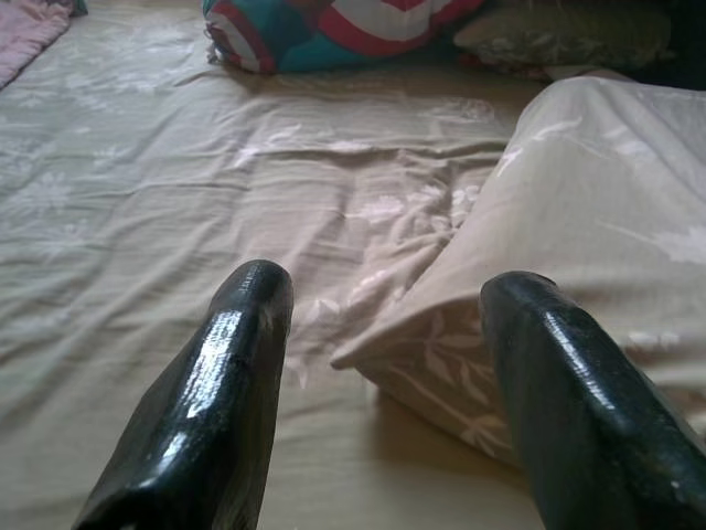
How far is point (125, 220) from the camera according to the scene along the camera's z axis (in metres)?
0.53

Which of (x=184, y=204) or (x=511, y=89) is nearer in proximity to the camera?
(x=184, y=204)

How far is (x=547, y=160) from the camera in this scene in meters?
0.49

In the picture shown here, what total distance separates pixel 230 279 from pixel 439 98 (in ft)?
2.59

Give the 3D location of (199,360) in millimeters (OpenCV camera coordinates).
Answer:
(-22, 13, 63)

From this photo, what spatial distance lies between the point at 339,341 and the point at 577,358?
358 mm

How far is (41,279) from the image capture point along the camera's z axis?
45.1 centimetres

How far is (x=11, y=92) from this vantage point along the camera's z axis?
727mm

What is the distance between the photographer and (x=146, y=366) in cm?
38.6

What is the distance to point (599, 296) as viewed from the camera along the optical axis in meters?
0.33

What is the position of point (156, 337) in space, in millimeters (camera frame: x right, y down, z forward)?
(-186, 65, 408)

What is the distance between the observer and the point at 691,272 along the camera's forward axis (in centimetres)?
35.0

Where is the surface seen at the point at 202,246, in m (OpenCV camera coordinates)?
(-0.176, -0.023, 0.503)

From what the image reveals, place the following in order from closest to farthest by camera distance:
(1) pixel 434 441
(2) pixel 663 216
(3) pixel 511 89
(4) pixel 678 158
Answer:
1. (1) pixel 434 441
2. (2) pixel 663 216
3. (4) pixel 678 158
4. (3) pixel 511 89

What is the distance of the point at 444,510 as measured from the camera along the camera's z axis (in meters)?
0.32

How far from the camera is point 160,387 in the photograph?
0.206 ft

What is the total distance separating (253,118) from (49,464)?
0.56m

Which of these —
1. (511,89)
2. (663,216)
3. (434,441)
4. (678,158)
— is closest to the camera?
(434,441)

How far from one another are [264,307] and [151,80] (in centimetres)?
87.7

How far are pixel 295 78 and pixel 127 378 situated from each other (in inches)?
25.08

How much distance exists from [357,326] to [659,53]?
33.90 inches

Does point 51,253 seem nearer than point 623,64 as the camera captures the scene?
Yes
